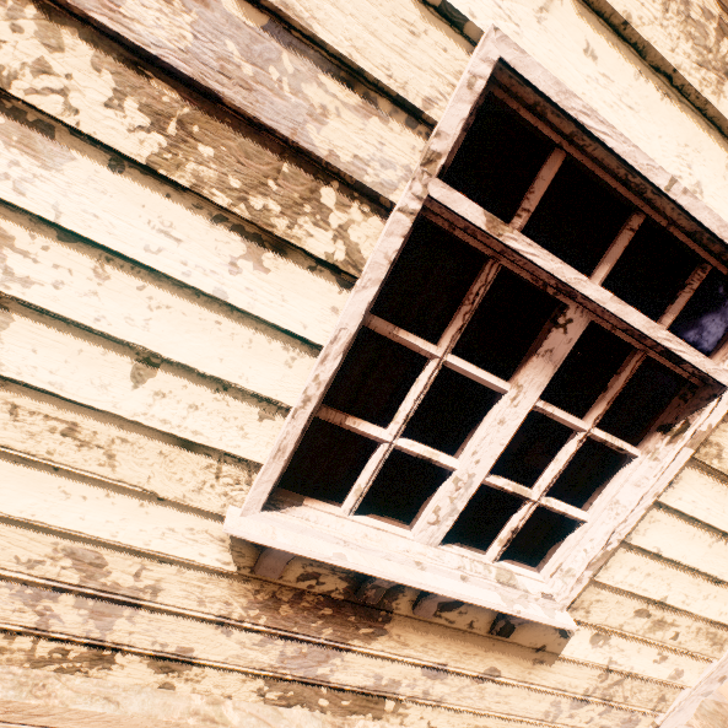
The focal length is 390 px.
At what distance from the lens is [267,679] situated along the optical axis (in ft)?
5.07

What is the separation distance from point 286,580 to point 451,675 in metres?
0.97

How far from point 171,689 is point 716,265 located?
246cm

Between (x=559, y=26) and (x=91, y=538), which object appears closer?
(x=559, y=26)

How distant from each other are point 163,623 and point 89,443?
0.73 m

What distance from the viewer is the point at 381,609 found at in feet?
4.93

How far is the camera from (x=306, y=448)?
1.44m

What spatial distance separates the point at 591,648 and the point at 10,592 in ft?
7.68

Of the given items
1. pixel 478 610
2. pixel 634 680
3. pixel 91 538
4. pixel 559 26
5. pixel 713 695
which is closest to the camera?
pixel 559 26

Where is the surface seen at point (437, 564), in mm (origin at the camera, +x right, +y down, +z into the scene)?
(273, 746, 1453)

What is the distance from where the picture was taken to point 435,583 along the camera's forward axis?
4.58 ft

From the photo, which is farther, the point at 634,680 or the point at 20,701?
the point at 634,680

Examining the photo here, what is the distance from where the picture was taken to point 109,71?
861mm

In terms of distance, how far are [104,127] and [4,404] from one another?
2.50ft

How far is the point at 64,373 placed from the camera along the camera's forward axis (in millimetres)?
1036

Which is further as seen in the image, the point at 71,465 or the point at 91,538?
the point at 91,538

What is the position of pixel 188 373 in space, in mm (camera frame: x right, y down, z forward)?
(-497, 29, 1105)

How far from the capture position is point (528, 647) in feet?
5.68

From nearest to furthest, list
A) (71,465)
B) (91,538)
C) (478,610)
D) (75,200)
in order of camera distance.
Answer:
(75,200) → (71,465) → (91,538) → (478,610)

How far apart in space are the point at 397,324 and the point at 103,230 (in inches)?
33.6

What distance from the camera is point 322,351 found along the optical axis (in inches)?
44.1

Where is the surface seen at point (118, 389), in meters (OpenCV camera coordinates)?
(-0.68, 0.07, 1.07)

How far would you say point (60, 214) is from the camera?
918 millimetres
